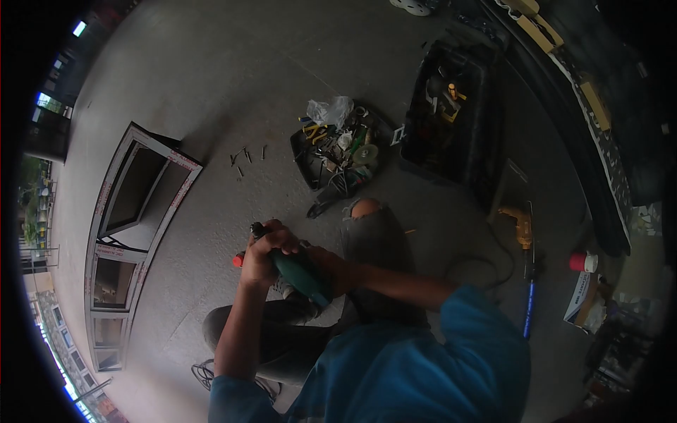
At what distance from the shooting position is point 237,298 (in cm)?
30.2

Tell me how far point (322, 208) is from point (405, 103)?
0.555 metres

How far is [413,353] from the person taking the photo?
255 millimetres

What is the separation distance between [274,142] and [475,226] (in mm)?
898

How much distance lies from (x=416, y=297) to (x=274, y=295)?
1.962 feet

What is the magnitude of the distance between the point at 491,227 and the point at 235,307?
953 mm

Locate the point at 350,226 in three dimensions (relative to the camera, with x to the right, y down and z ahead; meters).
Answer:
(0.002, 0.025, 0.521)

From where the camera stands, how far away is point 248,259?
0.943 feet

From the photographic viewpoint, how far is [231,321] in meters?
0.290

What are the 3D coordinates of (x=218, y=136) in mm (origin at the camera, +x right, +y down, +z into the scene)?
(-592, -357, 795)

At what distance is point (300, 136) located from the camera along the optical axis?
0.768m

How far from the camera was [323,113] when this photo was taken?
0.637 metres

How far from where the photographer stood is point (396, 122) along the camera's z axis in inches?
30.89

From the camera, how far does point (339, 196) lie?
723 mm

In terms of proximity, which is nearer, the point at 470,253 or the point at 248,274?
the point at 248,274

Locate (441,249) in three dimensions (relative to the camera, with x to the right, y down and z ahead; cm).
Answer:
(36.4, 13.1, 79.5)

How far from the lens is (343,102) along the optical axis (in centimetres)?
69.1

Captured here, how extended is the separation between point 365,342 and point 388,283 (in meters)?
0.133

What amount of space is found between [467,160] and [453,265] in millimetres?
427
